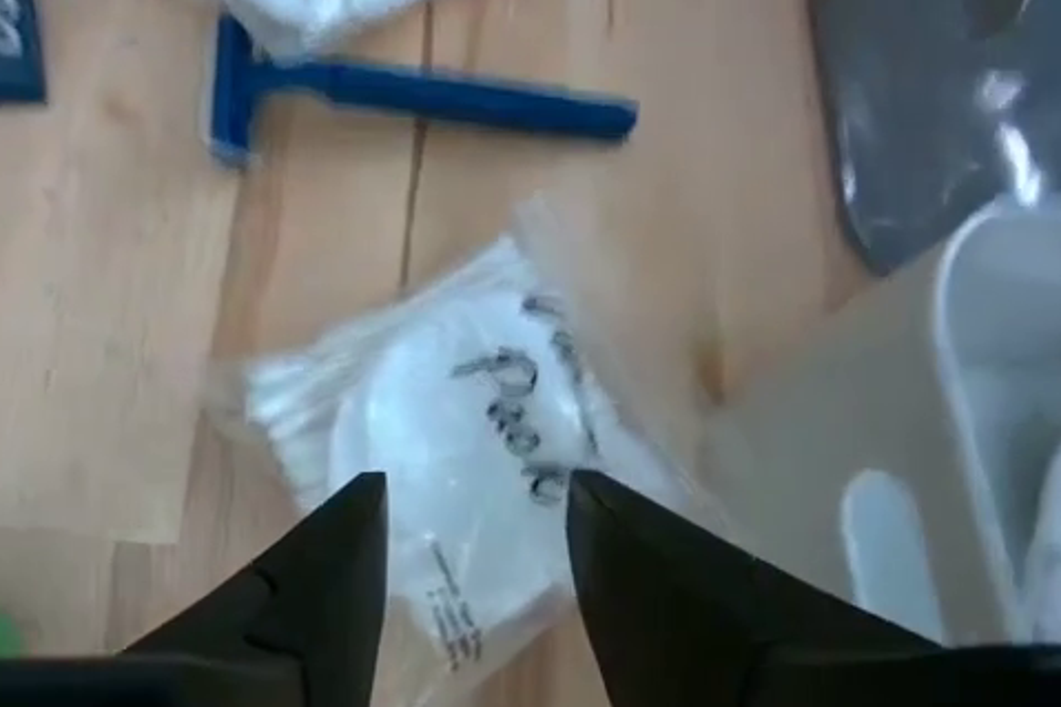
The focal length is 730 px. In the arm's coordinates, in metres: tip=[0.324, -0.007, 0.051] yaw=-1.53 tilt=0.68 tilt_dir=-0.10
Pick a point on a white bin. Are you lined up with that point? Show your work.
White bin: pixel (882, 448)
Going straight down, the gripper lands at: (455, 540)
Offset right in the picture ≈ 0.077 m
Offset up in the picture ≈ 0.015 m
Picture right, in the arm's axes = (cos(yaw), sin(yaw)) = (cos(-1.53), sin(-1.53)) = (0.041, -0.999)
Picture up, in the arm's axes = (-sin(yaw), cos(yaw)) = (0.999, 0.041)
Move = offset right * picture right + offset up * picture up = 0.077 * (0.041, -0.999) + 0.015 * (0.999, 0.041) = (0.018, -0.076) m
New position = tip + move = (0.324, -0.007) + (0.018, -0.076) = (0.342, -0.083) m
Distance to move = sqrt(0.018^2 + (-0.076)^2) = 0.078 m
Lined up (within 0.02 m)? 0.078 >= 0.02, so no
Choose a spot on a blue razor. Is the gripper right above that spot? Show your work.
Blue razor: pixel (444, 96)
Going straight down, the gripper lands at: (455, 540)
Offset right in the picture ≈ 0.000 m
Offset up in the picture ≈ 0.116 m
Picture right, in the arm's axes = (cos(yaw), sin(yaw)) = (cos(-1.53), sin(-1.53)) = (0.041, -0.999)
Picture up, in the arm's axes = (-sin(yaw), cos(yaw)) = (0.999, 0.041)
Move = offset right * picture right + offset up * picture up = 0.000 * (0.041, -0.999) + 0.116 * (0.999, 0.041) = (0.116, 0.005) m
New position = tip + move = (0.324, -0.007) + (0.116, 0.005) = (0.440, -0.002) m
Distance to move = sqrt(0.116^2 + 0.005^2) = 0.116 m
Lined up (within 0.02 m)? 0.116 >= 0.02, so no
